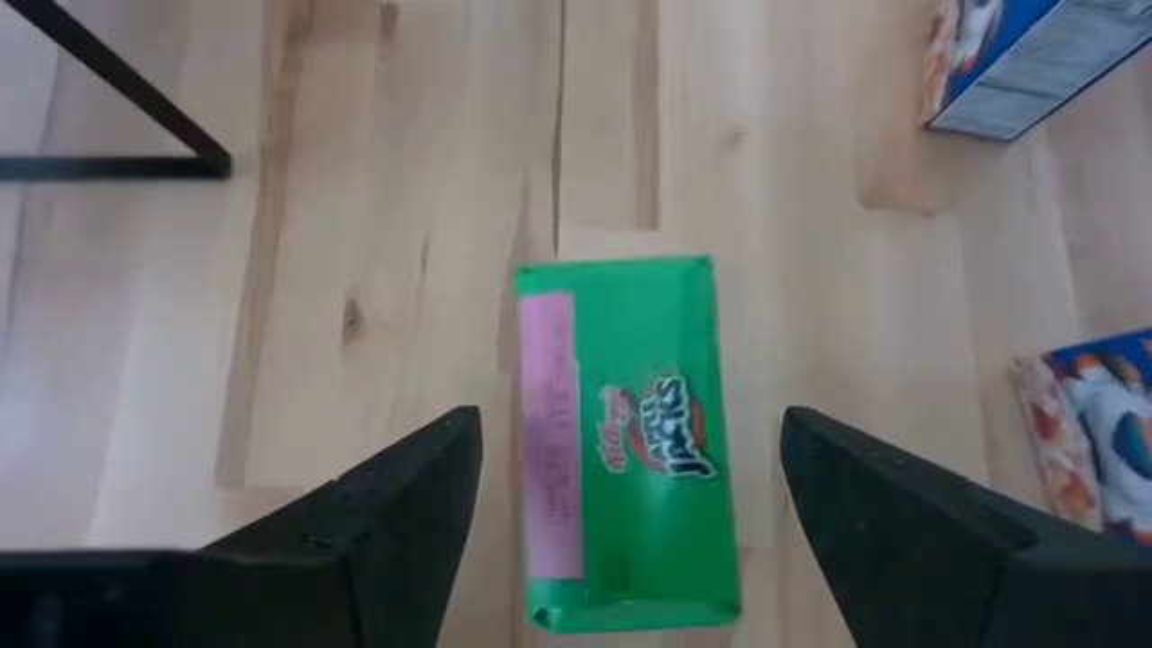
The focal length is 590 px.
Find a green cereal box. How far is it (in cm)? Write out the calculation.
Location: (630, 524)
Opposite edges: (523, 450), (725, 440)
Apparent size = √((725 − 523)² + (450 − 440)²) = 202 px
Real size ≈ 3.9 cm
Depth = focal length × real size / apparent size = 590 × 3.9 / 202 = 11.4 cm
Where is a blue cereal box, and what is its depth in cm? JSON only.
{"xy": [1017, 51], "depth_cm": 21.0}
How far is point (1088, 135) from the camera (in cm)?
26.3
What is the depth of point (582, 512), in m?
0.107
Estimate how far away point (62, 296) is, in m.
0.241
